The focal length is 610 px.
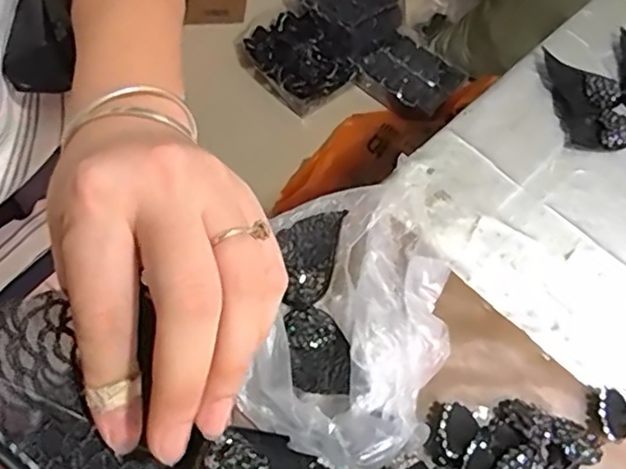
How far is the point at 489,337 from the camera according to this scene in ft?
2.170

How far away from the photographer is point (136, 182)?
189 millimetres

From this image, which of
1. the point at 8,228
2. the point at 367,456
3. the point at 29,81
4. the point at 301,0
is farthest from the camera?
the point at 301,0

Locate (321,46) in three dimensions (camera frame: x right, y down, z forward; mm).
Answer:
(22, -502, 1604)

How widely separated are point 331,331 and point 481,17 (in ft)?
4.006

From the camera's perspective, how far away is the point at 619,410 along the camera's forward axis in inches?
24.83

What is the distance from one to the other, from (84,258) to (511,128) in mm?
683

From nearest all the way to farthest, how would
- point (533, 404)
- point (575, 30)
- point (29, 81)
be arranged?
point (29, 81), point (533, 404), point (575, 30)

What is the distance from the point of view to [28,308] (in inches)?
7.80

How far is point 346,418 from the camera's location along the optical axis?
584 millimetres

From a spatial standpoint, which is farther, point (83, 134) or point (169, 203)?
point (83, 134)

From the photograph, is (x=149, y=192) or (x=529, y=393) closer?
(x=149, y=192)

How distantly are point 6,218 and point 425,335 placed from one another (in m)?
0.407

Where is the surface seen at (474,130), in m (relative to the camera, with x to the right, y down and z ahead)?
(0.205, -0.132, 0.767)

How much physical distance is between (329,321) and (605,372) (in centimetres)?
29.8

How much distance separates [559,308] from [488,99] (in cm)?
28.7

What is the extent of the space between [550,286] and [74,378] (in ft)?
1.984

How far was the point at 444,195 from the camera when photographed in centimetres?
72.6

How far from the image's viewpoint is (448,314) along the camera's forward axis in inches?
26.49

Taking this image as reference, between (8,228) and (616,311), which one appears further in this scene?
(616,311)

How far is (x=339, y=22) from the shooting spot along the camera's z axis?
1.556 m

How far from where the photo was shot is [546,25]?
1.399 meters

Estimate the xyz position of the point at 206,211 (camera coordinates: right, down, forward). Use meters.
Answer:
(-0.034, -0.008, 0.195)
